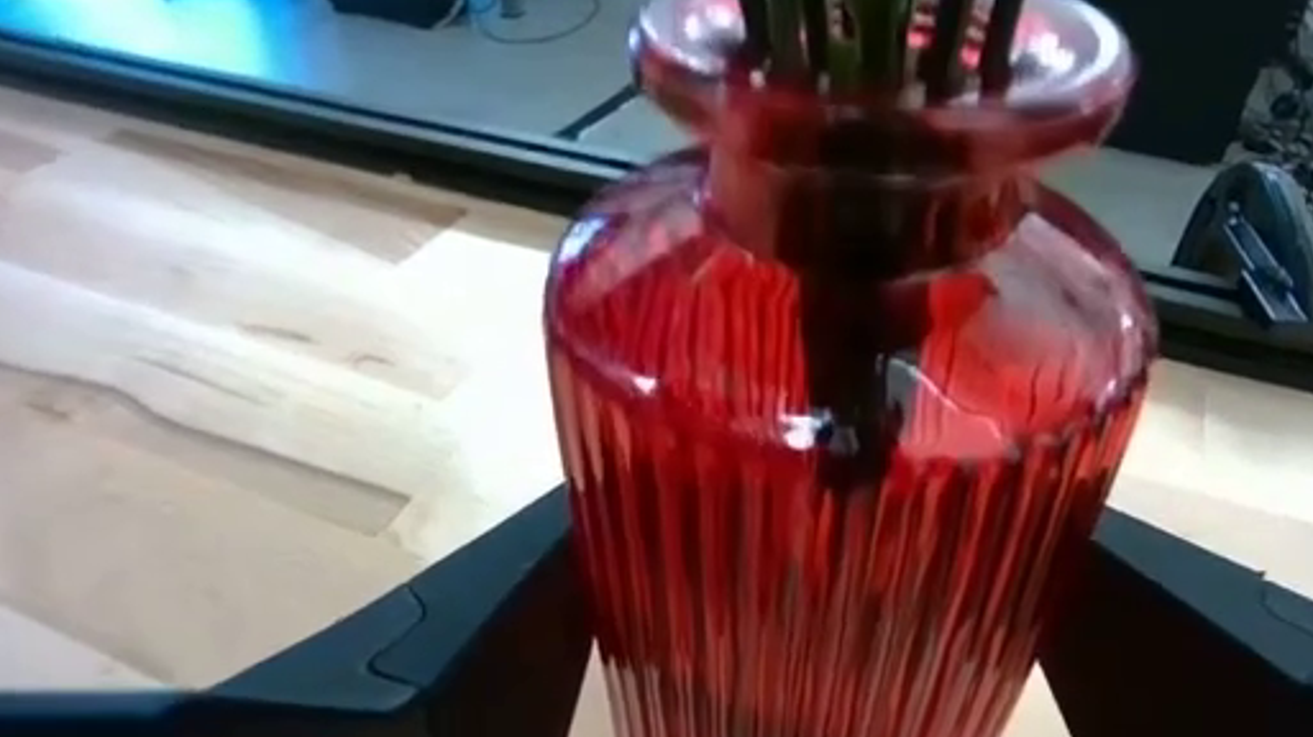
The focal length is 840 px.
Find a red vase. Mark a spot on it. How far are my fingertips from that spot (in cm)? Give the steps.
Where the fingertips would meet: at (829, 519), depth ≈ 10.9 cm
Red vase: at (851, 331), depth ≈ 6.4 cm
Ahead = object depth - fingertip depth = 6.4 - 10.9 = -4.5 cm
Right of the fingertips ≈ -0.3 cm
Down from the fingertips ≈ -2.2 cm
Distance = sqrt(ahead^2 + right^2 + down^2) = sqrt((-4.5)^2 + (-0.3)^2 + (-2.2)^2) = 5.0 cm
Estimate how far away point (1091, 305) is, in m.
0.070
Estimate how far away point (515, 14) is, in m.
3.014
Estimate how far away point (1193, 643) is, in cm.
7.0
